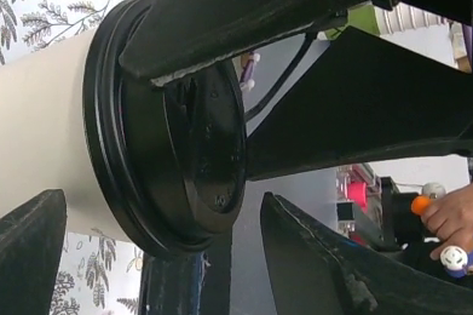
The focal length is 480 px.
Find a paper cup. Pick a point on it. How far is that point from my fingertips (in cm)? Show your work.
Where the fingertips would meet: pixel (162, 202), depth: about 14.9 cm
Paper cup: pixel (57, 119), depth: about 14.2 cm
Forward = object depth - fingertip depth = 14.2 - 14.9 = -0.7 cm
Right of the fingertips: about -3.1 cm
Down from the fingertips: about -2.6 cm
Distance = sqrt(forward^2 + right^2 + down^2) = sqrt((-0.7)^2 + (-3.1)^2 + (-2.6)^2) = 4.1 cm
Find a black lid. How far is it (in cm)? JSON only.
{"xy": [167, 145], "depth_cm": 12.9}
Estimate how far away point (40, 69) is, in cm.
15.5
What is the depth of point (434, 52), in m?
2.32
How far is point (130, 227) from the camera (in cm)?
13.6
